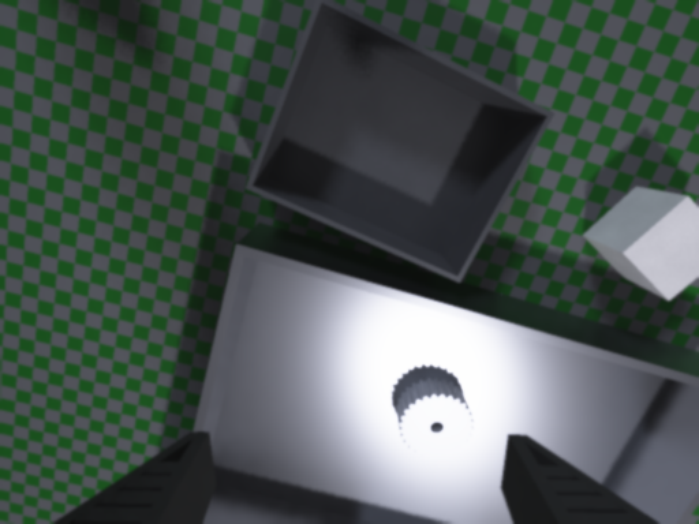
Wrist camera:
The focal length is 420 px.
<question>Along the viewing direction, how far away is the tray at (393, 142)? Tell me briefly.</question>
<answer>Close to 21.8cm.</answer>
<question>How much distance lies between the gear at (430, 408) and the tray at (393, 142), point to point? Tell me briefly.</question>
<answer>Approximately 15.3cm.</answer>
<question>between the gear at (430, 408) and the block at (651, 240) which is further from camera
Tell me briefly.</question>
<answer>The more distant is the gear.</answer>
<question>How far does the camera sit from point (163, 291)? Tell me briefly.</question>
<answer>I'd say 24.7cm.</answer>
<question>From the camera, how far is point (559, 285)? Tell me briefly.</question>
<answer>Approximately 24.4cm.</answer>
<question>For this image, determine the depth of point (135, 48). Tell me briefly.</question>
<answer>Roughly 20.9cm from the viewpoint.</answer>
